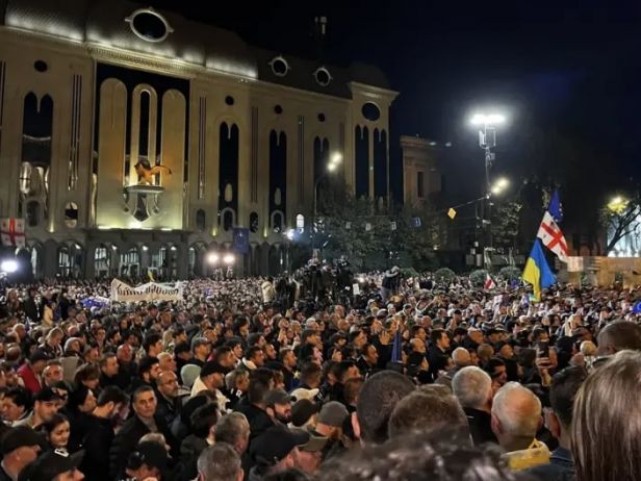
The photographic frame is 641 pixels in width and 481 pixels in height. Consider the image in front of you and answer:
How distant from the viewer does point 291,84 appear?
161 feet

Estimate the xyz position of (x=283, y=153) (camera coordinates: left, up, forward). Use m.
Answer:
(3.15, 7.43, 48.88)

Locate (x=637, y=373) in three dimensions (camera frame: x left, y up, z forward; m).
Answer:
(-0.88, -0.37, 1.57)

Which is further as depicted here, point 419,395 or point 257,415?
point 257,415

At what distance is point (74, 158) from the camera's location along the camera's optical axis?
39.5 m

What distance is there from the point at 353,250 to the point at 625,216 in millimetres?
22591

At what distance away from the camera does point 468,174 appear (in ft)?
180

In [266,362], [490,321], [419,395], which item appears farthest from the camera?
[490,321]

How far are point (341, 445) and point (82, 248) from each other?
38.4 m

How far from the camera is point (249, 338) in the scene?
8.95 m

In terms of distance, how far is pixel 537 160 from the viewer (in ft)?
149

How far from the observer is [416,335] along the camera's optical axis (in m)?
9.94

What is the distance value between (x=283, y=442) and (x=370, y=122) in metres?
51.2

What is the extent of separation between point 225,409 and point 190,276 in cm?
3752

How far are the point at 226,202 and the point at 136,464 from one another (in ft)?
139

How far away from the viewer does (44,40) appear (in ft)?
125

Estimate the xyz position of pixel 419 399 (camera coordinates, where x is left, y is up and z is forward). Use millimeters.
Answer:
(-480, -766, 2750)

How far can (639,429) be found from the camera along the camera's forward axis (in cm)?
147

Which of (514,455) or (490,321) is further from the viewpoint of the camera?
(490,321)

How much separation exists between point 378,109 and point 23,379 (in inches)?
1953

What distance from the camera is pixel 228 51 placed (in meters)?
45.6

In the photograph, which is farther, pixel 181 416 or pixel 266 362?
pixel 266 362

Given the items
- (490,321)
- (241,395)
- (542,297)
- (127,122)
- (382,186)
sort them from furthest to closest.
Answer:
(382,186) > (127,122) > (542,297) > (490,321) > (241,395)
